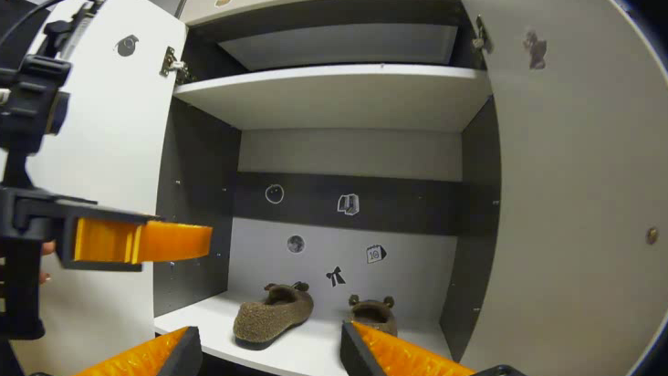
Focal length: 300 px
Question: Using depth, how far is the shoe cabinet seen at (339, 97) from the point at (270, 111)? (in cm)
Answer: Going straight from the shoe cabinet seen at (339, 97) to the point at (270, 111) covers 15.4 cm.

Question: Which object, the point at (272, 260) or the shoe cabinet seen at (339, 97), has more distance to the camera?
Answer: As for the point at (272, 260) and the shoe cabinet seen at (339, 97), the farther away is the point at (272, 260).

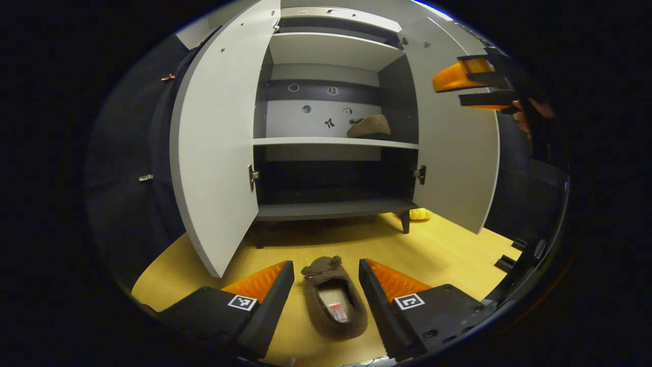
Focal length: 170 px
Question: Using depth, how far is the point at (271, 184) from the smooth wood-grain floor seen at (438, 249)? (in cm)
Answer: Going straight from the point at (271, 184) to the smooth wood-grain floor seen at (438, 249) covers 64.9 cm.

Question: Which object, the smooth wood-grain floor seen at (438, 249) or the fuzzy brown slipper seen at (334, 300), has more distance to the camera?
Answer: As for the smooth wood-grain floor seen at (438, 249) and the fuzzy brown slipper seen at (334, 300), the farther away is the smooth wood-grain floor.

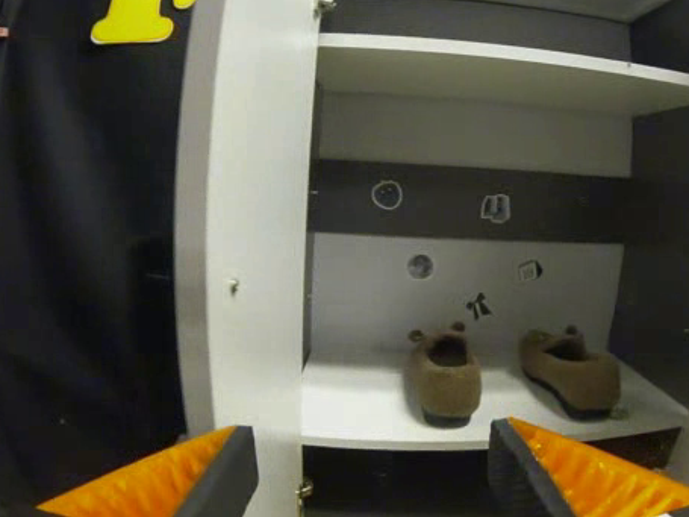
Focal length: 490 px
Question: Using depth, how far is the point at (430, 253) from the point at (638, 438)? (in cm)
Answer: Going straight from the point at (430, 253) to the point at (638, 438) covers 44.0 cm.

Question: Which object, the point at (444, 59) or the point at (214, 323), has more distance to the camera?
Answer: As for the point at (444, 59) and the point at (214, 323), the farther away is the point at (444, 59).

